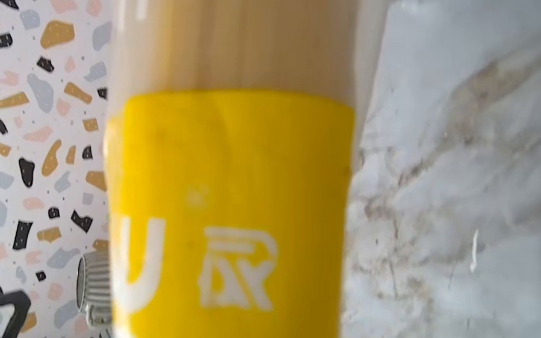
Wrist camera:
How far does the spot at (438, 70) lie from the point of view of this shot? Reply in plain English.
The spot at (438, 70) appears at a camera distance of 9.3 in.
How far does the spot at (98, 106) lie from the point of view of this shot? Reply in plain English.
The spot at (98, 106) appears at a camera distance of 28.9 in.
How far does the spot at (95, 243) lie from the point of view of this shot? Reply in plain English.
The spot at (95, 243) appears at a camera distance of 29.6 in.
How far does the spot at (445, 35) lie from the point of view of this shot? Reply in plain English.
The spot at (445, 35) appears at a camera distance of 9.3 in.
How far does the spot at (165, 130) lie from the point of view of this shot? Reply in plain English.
The spot at (165, 130) appears at a camera distance of 2.0 in.
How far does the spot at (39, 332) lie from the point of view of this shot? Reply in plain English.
The spot at (39, 332) appears at a camera distance of 28.0 in.
